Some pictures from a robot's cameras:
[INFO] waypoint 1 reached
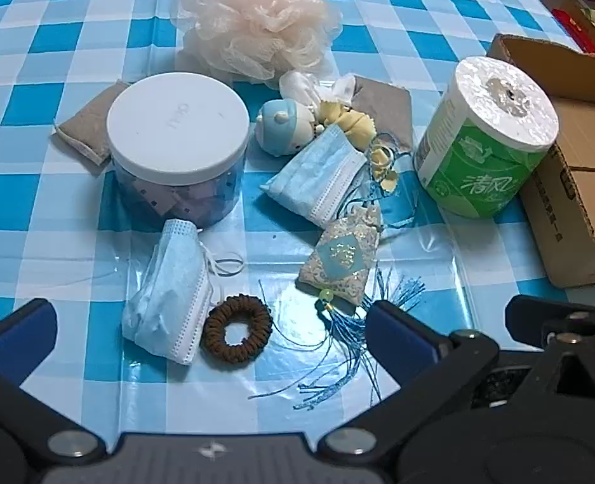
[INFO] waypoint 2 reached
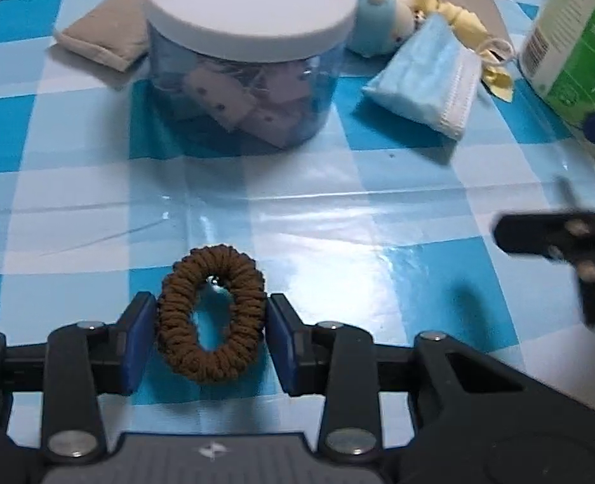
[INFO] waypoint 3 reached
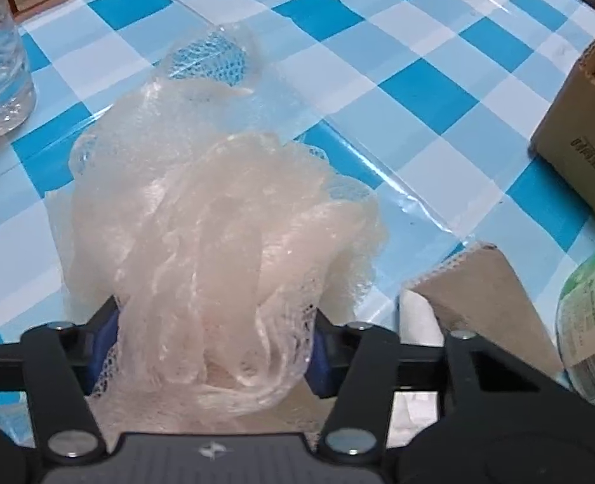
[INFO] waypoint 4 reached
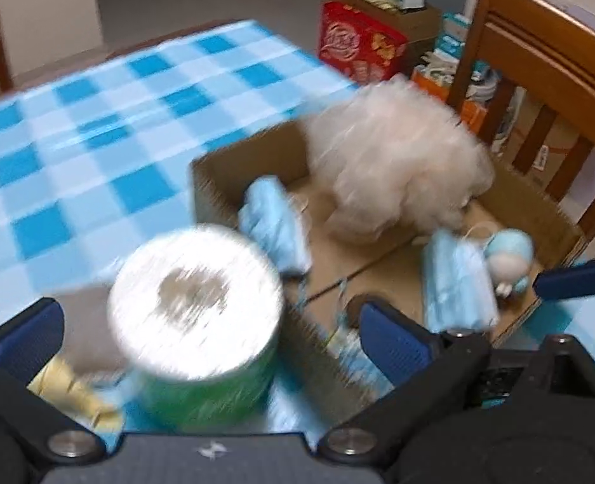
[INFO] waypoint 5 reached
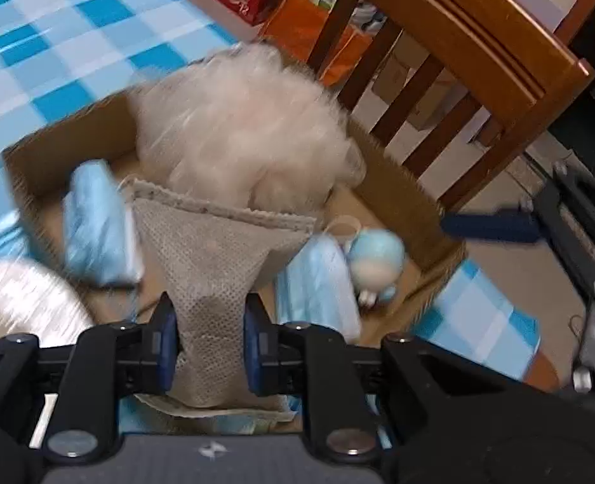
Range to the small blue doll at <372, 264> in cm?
About 34.3 centimeters
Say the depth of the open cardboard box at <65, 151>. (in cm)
About 30.0 centimeters
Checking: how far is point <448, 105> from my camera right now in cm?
About 164.6 centimeters
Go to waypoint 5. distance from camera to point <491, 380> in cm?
About 8.5 centimeters
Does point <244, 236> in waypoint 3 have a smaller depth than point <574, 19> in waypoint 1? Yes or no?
Yes
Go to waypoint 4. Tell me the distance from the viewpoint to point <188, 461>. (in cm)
About 5.7 centimeters
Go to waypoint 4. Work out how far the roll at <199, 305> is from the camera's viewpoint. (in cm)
About 25.9 centimeters
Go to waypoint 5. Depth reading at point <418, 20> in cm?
About 63.8 centimeters
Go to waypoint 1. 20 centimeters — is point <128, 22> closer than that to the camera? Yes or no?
No
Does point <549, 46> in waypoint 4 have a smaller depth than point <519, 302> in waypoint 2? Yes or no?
No
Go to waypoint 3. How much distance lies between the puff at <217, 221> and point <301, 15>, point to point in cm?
About 27.0 centimeters
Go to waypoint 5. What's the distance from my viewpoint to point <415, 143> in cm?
About 165.7 centimeters
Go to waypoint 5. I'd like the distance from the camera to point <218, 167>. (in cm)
About 28.6 centimeters
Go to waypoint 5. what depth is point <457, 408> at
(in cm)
About 7.4 centimeters
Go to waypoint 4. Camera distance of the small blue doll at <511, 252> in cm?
About 36.3 centimeters
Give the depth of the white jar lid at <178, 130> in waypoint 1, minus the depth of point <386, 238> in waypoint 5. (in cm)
-5.2 centimeters
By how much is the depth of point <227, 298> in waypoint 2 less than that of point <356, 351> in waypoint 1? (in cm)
13.3 centimeters
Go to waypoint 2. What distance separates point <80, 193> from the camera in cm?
About 19.7 centimeters
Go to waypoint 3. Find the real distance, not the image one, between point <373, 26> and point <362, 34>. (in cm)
About 1.6 centimeters
